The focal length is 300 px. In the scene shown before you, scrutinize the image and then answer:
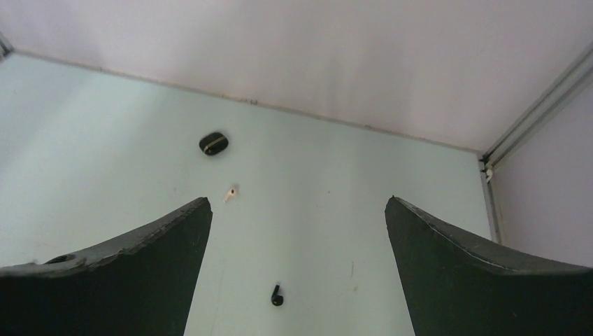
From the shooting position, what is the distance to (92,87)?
66.9 centimetres

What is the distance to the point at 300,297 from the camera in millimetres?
453

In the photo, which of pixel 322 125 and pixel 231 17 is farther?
pixel 322 125

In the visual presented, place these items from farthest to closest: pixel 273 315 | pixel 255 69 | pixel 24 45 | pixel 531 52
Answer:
pixel 24 45, pixel 255 69, pixel 531 52, pixel 273 315

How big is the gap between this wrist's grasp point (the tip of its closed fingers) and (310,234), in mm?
376

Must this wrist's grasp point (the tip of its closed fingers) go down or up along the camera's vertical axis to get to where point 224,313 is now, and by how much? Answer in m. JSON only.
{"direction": "down", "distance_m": 0.191}

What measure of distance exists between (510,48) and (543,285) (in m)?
0.57

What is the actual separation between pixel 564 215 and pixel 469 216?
0.14 metres

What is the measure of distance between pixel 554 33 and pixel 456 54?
13.4 centimetres

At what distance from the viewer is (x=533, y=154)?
0.56 metres

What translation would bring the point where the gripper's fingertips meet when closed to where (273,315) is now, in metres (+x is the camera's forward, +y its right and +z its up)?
(0.286, -0.037, -0.195)

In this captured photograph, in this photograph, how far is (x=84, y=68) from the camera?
2.317 ft

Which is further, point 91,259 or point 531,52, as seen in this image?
point 531,52

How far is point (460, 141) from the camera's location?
0.66 metres

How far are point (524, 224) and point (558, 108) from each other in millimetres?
210

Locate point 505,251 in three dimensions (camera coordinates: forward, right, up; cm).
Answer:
(8.1, 5.6, -2.2)

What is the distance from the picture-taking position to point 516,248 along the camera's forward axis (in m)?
0.54

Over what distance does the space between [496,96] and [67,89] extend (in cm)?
88.9

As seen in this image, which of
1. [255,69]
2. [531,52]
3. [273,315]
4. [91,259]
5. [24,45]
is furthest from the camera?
[24,45]

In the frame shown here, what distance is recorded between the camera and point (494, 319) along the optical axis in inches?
2.69

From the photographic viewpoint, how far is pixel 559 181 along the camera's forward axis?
0.48m

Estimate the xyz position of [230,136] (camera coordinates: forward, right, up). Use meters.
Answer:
(0.622, -0.142, 0.069)

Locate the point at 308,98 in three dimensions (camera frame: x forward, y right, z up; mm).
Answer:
(657, 20, 155)

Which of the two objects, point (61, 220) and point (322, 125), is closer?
point (61, 220)

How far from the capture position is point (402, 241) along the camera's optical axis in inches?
4.99

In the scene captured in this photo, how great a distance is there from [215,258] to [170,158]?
8.77 inches

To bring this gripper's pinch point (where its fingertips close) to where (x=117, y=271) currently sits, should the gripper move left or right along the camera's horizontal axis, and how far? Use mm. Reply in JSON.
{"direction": "left", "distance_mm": 44}
